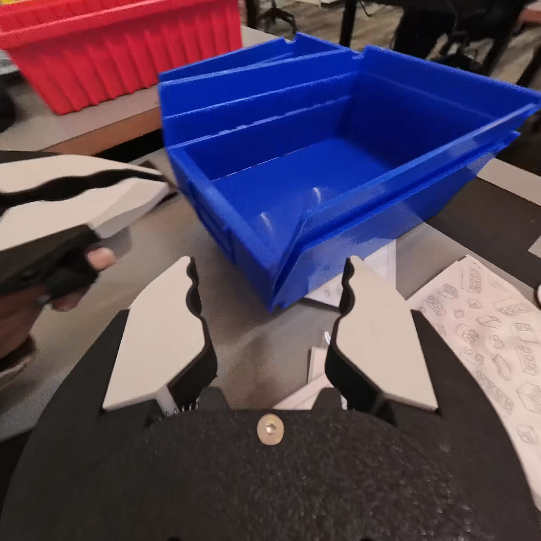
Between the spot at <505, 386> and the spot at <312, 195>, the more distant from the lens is the spot at <312, 195>.
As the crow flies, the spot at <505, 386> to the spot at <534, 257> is 18.1 centimetres.
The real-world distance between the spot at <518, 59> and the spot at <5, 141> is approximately 383.2 centimetres.
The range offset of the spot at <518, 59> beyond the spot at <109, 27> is 184.6 centimetres.
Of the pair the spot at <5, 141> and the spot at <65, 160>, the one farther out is the spot at <5, 141>.
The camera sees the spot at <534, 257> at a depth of 26.1 centimetres.
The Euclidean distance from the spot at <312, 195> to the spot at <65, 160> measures 23.0 centimetres.
